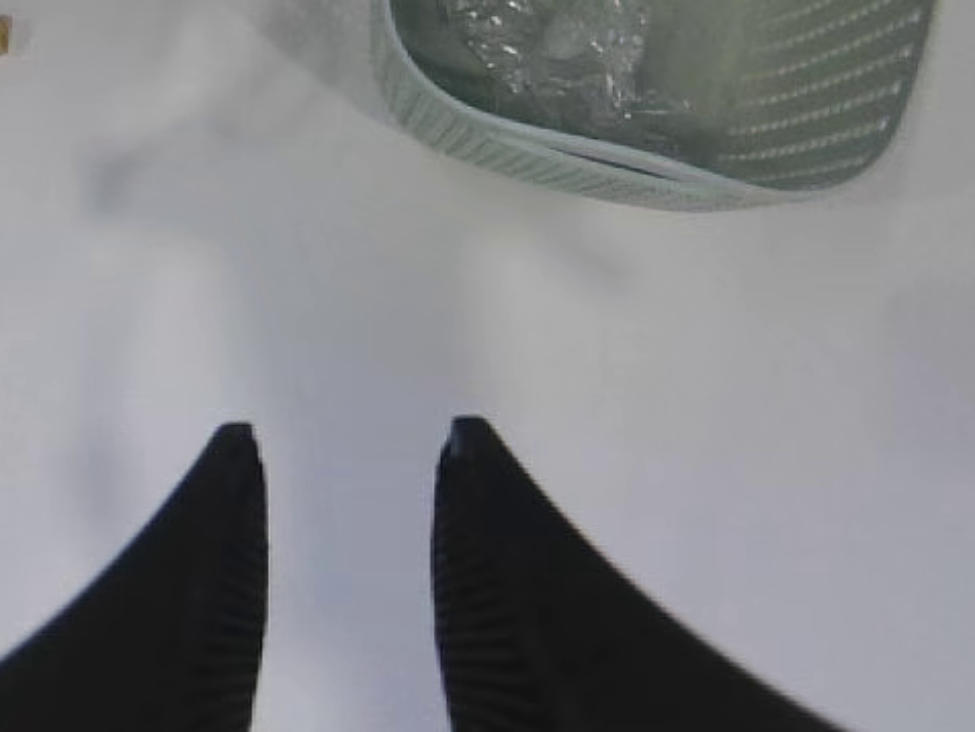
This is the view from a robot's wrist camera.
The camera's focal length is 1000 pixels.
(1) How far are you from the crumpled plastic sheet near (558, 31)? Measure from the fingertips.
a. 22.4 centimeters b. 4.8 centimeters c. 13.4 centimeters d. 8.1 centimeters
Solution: a.
